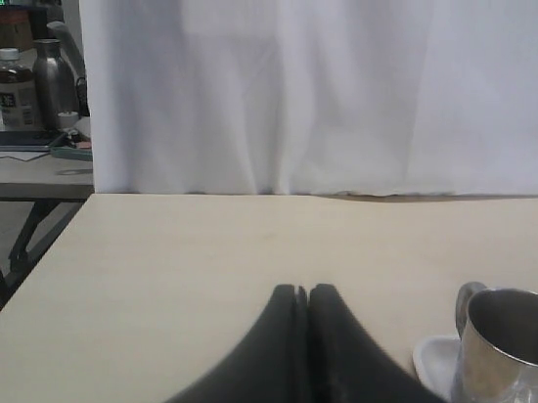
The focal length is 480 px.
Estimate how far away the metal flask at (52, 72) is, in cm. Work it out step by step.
True size ≈ 14.4 cm
Opposite edges: (47, 39), (59, 111)
Apparent size = √((59 - 47)² + (111 - 39)²) = 73 px
Distance from the camera = focal length × true size / apparent size = 480 × 14.4 / 73 = 94.7 cm
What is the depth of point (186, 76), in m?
0.617
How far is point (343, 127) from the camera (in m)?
0.652
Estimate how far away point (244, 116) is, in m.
0.643
